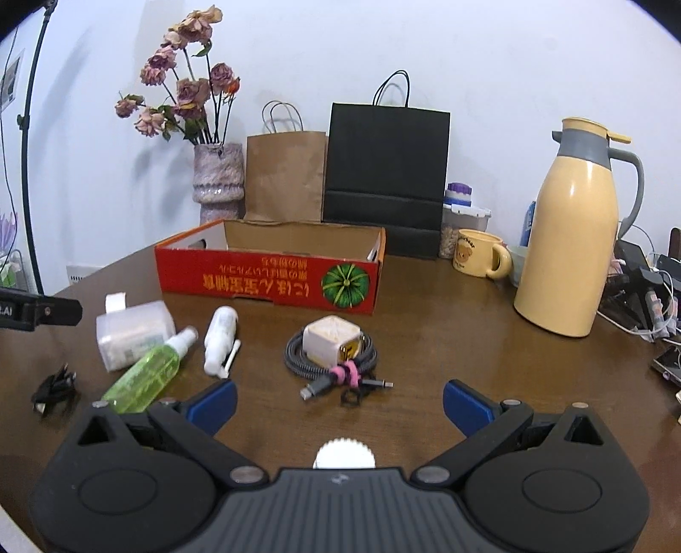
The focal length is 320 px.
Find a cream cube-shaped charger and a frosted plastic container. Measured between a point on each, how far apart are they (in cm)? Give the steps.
Cream cube-shaped charger: pixel (332, 340), depth ~ 27.8 cm
Frosted plastic container: pixel (133, 331), depth ~ 25.6 cm
Difference in the image plane ~ 19.2 cm
Depth difference = 27.8 - 25.6 = 2.2 cm
Distance = sqrt(difference in the image plane**2 + depth difference**2) = sqrt(19.2**2 + 2.2**2) = 19.3 cm
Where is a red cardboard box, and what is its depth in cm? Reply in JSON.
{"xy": [324, 266], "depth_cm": 37.8}
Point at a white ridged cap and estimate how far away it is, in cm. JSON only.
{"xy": [341, 452], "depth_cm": 18.6}
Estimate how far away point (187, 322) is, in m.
0.35
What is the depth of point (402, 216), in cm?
63.7
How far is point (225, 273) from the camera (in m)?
0.40
